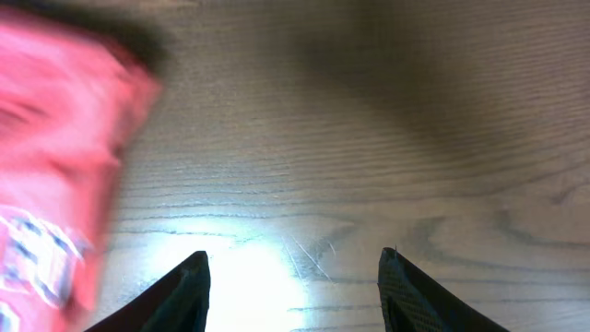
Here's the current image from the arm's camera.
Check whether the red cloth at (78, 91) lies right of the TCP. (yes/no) No
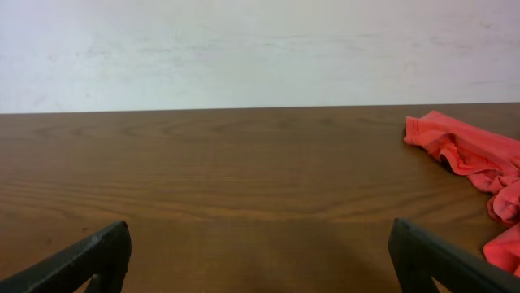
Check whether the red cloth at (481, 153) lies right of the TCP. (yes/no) Yes
